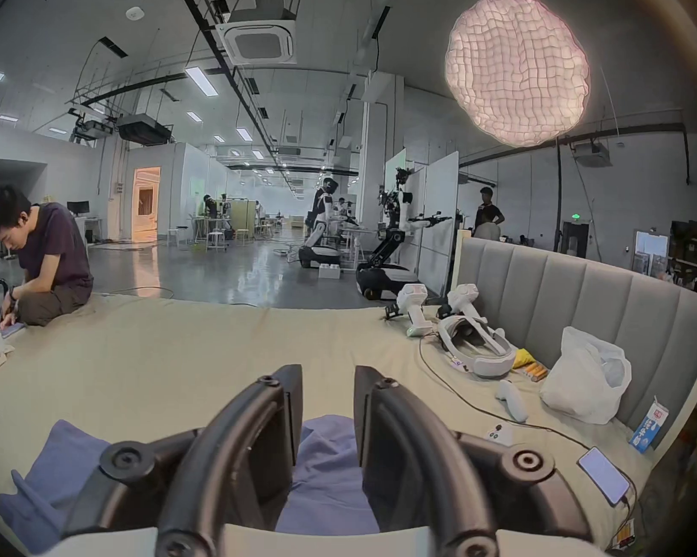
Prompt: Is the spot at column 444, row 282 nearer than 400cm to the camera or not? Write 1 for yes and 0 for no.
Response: 1

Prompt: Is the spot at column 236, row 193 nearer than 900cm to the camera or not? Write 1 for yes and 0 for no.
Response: 1

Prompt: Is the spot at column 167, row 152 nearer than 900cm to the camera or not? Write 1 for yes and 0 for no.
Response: 1

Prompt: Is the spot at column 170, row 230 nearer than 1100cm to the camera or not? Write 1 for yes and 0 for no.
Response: 1

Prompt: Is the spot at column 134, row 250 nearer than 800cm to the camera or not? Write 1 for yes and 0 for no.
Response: 1

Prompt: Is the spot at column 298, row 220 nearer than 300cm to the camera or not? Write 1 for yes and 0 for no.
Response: 0

